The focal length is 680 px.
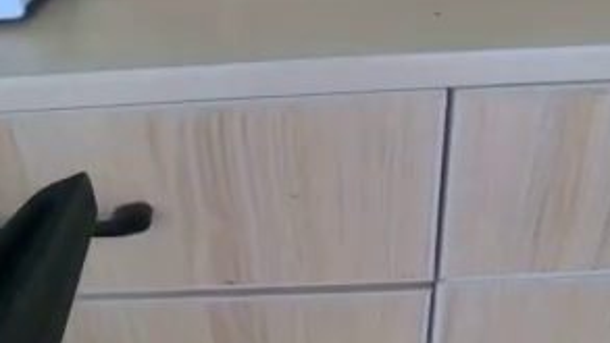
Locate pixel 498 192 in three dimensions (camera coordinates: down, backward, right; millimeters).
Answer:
(13, -391, 111)

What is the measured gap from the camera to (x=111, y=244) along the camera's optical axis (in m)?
0.411

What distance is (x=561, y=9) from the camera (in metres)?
0.373

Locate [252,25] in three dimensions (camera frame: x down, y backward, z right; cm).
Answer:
(-7.8, -37.6, -2.8)

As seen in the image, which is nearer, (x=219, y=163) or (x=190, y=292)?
(x=219, y=163)

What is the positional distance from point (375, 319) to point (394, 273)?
0.145 ft

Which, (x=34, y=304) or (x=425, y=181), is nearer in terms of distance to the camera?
(x=34, y=304)

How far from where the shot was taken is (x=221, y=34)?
1.220 feet

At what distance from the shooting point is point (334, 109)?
35.2 cm

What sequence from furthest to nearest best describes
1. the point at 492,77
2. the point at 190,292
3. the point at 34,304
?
the point at 190,292, the point at 492,77, the point at 34,304

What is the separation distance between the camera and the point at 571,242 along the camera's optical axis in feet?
1.370

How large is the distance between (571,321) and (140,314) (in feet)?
0.960

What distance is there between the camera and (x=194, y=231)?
1.325 ft

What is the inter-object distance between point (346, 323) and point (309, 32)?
0.198 metres

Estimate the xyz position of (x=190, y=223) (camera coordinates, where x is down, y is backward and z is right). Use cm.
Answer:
(3.1, -40.0, -6.7)

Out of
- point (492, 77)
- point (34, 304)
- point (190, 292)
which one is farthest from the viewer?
point (190, 292)

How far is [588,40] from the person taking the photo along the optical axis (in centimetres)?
34.2

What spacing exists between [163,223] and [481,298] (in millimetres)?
211

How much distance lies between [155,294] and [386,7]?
0.228m

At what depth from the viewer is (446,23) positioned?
364mm

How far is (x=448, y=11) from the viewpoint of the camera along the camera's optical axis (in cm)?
37.6

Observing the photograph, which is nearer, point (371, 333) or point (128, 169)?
point (128, 169)

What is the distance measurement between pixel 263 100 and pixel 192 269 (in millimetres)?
131
